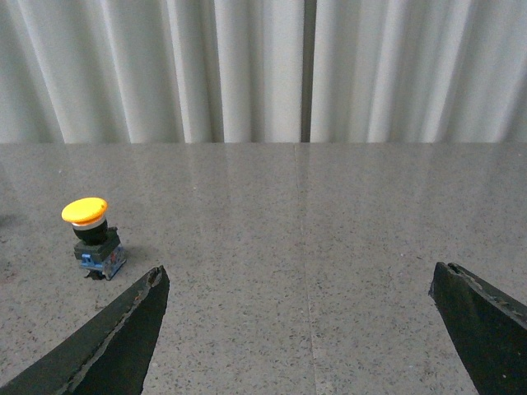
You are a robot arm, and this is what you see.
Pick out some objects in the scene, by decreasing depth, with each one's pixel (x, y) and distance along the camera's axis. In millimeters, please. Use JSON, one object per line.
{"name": "white curtain", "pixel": [72, 71], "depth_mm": 638}
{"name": "yellow and black button", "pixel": [86, 216], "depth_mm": 286}

